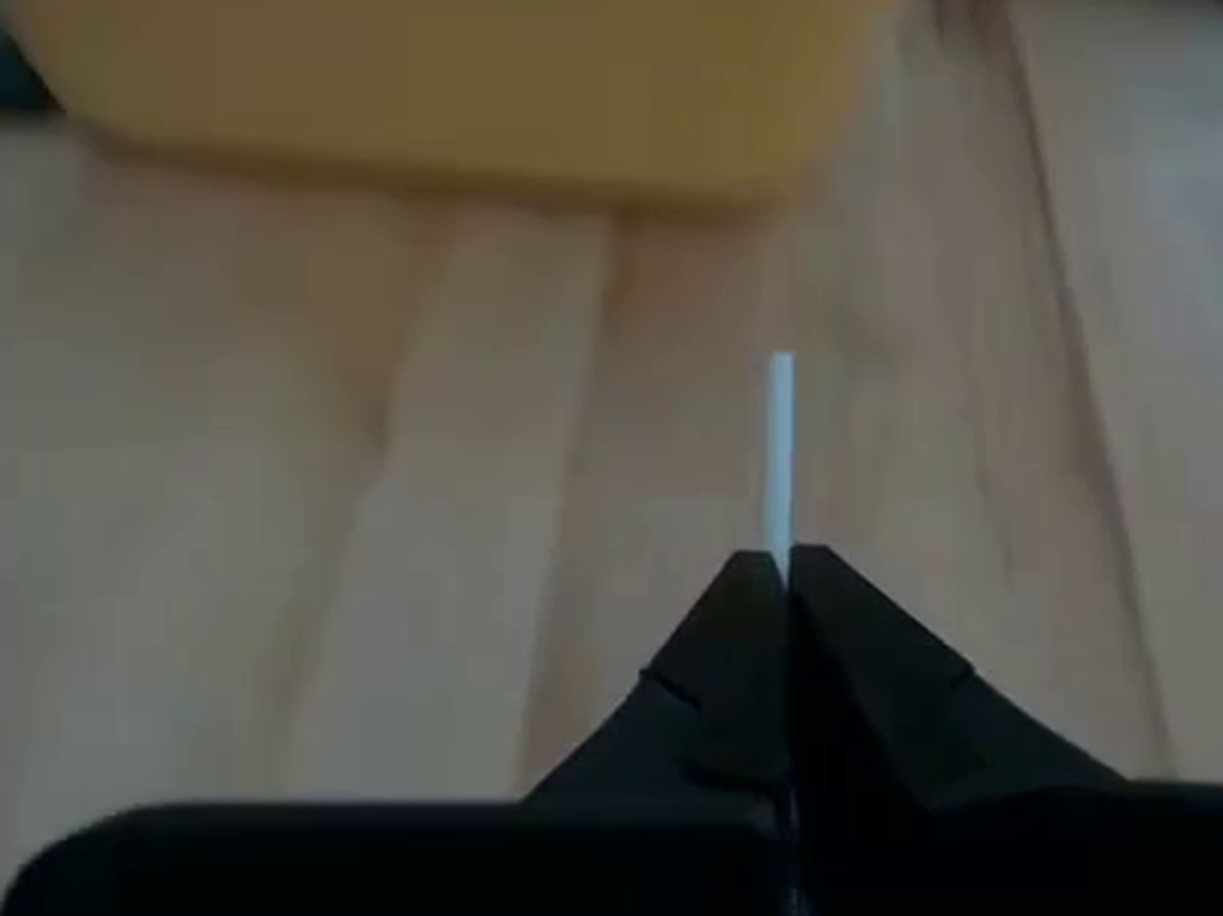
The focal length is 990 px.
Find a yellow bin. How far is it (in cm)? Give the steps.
Location: (573, 28)
Endpoints: (13, 33), (868, 33)
Size in pixels = 868 - 13 = 855 px
Physical size: about 22.5 cm
Distance from the camera = focal length * physical size / size in pixels = 990 * 22.5 / 855 = 26.1 cm
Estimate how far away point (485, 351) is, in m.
0.26
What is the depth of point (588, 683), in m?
0.21
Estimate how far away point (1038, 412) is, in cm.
26.5
